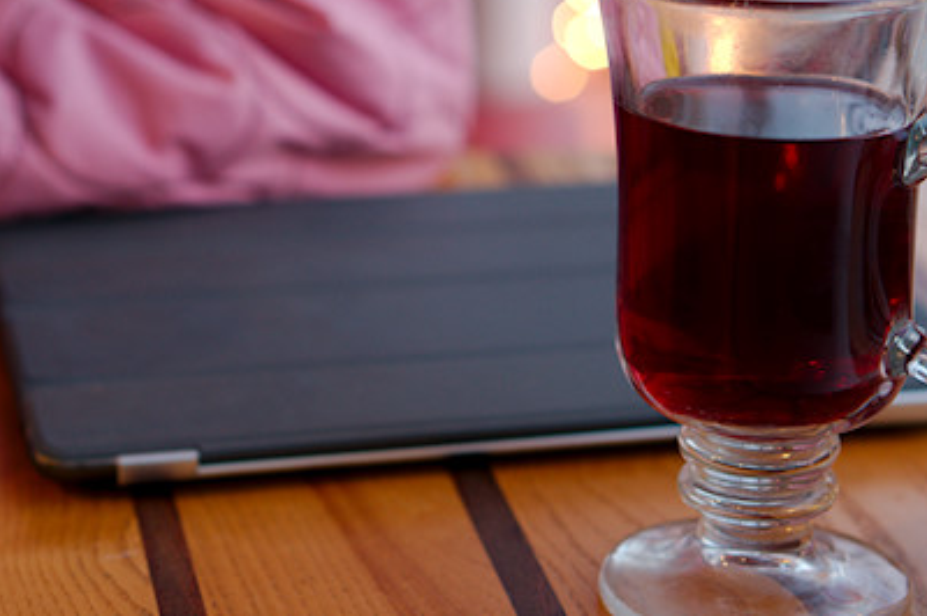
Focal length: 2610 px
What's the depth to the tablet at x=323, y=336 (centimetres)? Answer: Approximately 65.0 cm.
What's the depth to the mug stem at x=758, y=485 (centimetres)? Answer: Approximately 55.6 cm.
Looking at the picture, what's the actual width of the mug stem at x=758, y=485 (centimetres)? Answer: Approximately 3.3 cm.
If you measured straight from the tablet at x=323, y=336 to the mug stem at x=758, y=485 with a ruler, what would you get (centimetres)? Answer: Approximately 13.9 cm.
